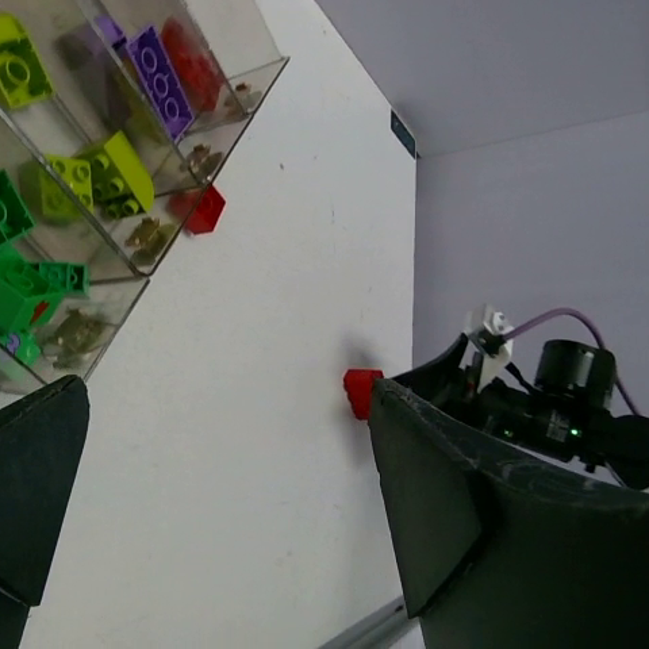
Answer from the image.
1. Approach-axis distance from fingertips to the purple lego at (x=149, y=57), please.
Approximately 25.1 centimeters.
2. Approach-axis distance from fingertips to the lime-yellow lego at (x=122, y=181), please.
Approximately 18.9 centimeters.
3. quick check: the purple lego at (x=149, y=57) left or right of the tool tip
Going by the photo, left.
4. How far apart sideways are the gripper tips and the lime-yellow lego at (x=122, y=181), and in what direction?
Close to 7.0 centimeters left.
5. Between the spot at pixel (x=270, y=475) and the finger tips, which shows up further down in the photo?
The spot at pixel (x=270, y=475) is further down in the photo.
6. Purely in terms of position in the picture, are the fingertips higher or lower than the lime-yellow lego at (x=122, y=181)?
In the picture, the fingertips appear lower than the lime-yellow lego at (x=122, y=181).
